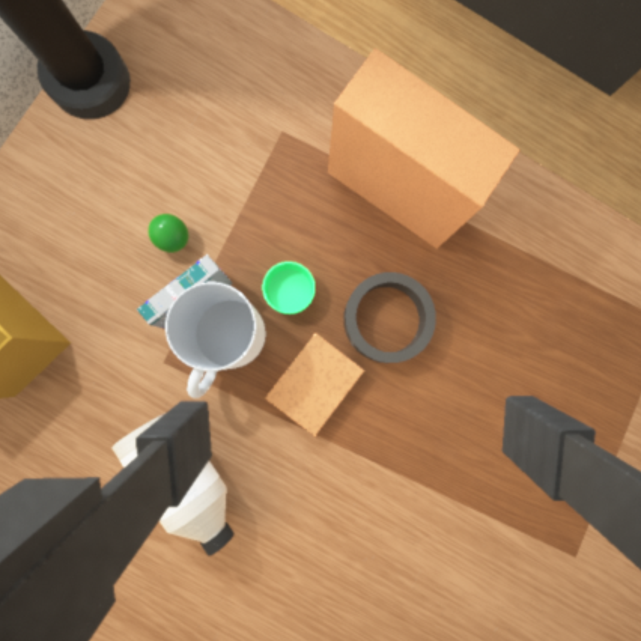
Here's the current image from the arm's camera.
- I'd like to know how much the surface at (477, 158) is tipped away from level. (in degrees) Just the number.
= 0
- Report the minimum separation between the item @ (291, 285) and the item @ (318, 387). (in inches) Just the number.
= 1.1
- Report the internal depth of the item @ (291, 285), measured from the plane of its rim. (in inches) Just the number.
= 0.7
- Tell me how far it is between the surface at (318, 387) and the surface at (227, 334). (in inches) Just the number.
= 4.6
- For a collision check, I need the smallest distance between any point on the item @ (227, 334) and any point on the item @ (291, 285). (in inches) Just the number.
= 0.6
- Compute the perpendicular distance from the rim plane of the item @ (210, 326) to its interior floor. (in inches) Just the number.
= 3.1
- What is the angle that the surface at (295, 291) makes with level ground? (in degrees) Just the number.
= 0
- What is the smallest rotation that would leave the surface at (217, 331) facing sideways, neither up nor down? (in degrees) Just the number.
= 90
